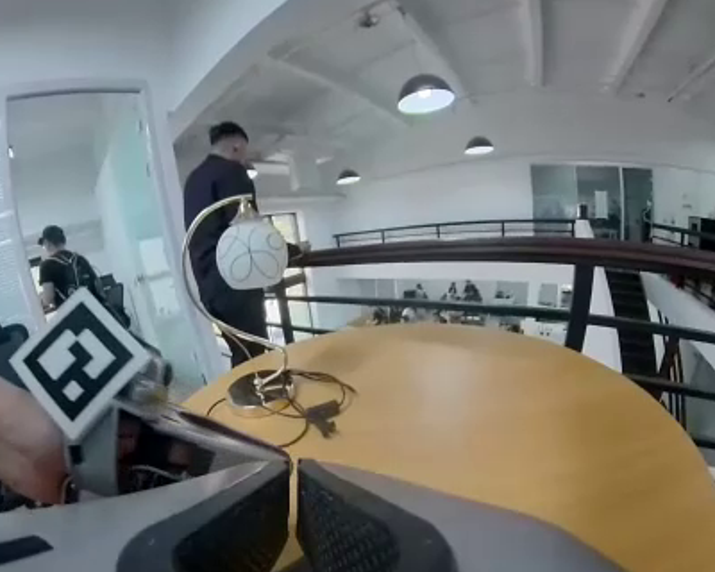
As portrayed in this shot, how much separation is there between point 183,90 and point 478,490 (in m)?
2.287

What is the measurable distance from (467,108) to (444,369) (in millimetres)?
5951

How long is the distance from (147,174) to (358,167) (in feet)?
16.093

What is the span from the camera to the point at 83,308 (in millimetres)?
103

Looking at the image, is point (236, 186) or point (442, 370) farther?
point (236, 186)

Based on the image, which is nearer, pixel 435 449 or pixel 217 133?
pixel 435 449

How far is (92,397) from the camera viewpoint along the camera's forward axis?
0.087 meters

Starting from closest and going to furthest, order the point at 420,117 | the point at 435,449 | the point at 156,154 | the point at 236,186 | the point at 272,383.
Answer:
1. the point at 435,449
2. the point at 272,383
3. the point at 236,186
4. the point at 156,154
5. the point at 420,117

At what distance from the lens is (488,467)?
0.319 m

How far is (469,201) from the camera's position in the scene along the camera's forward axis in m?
5.717

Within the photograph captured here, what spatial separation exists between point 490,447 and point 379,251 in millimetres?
838

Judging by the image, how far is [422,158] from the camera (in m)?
5.510

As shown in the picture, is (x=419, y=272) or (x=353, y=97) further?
(x=419, y=272)

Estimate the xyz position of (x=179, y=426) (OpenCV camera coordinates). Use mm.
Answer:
(-102, 81, 121)

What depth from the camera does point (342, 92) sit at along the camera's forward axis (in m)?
3.969

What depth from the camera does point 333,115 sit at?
183.56 inches

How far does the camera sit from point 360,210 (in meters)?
6.367

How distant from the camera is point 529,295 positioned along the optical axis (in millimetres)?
5388

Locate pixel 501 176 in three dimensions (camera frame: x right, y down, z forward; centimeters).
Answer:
(294.7, -224.5, 535.2)

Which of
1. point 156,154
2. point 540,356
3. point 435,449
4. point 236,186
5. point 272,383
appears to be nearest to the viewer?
point 435,449

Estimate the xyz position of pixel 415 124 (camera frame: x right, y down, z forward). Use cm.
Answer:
(125.3, -324.0, 528.2)

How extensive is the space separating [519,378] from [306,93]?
466.6cm

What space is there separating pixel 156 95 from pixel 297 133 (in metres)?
3.624
